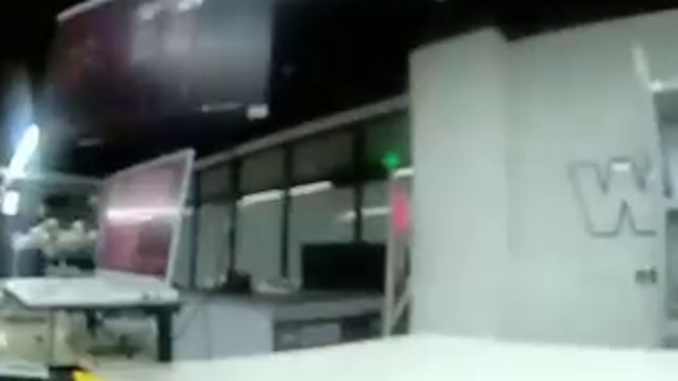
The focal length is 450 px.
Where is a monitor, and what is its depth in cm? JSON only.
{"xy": [145, 194], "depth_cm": 82.6}
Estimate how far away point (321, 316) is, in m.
2.560
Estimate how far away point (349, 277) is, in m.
3.328
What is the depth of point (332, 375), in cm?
75.7
